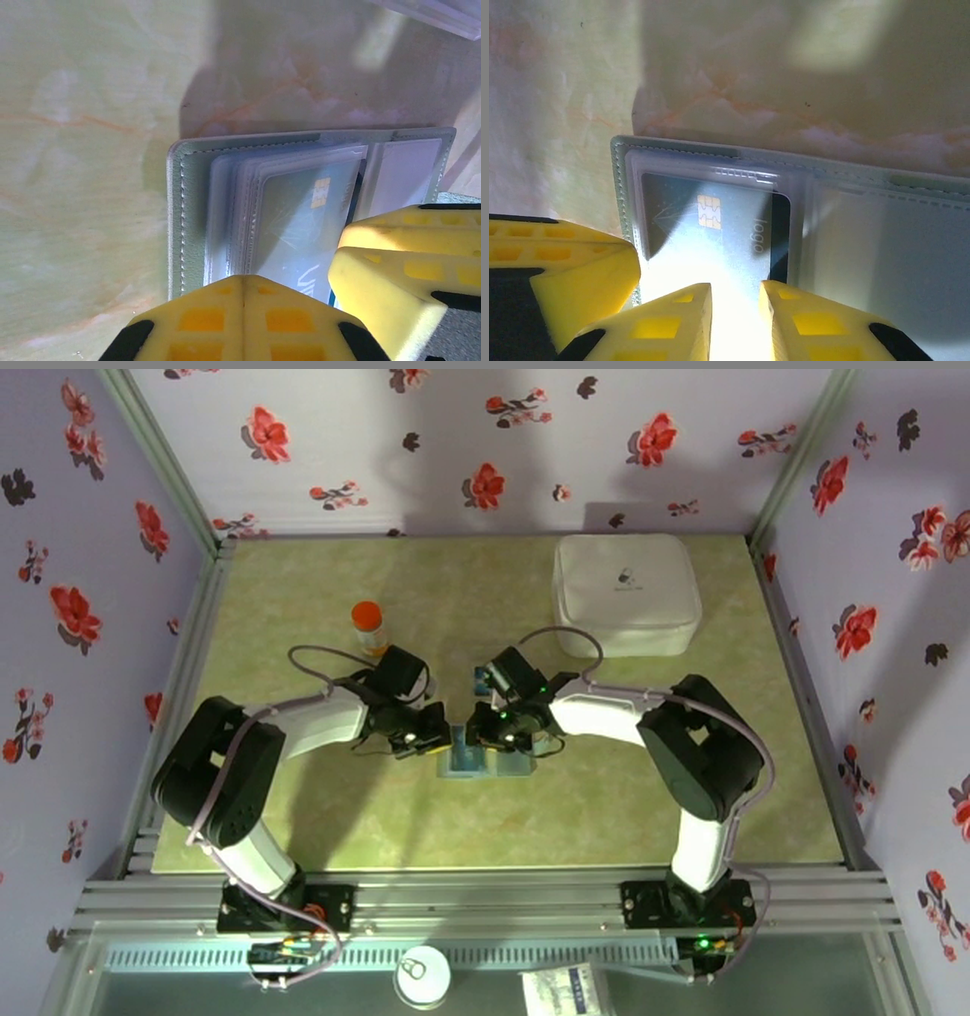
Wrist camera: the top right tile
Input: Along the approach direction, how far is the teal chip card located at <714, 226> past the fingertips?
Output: around 0.4 in
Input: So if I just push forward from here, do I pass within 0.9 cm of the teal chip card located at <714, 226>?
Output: no
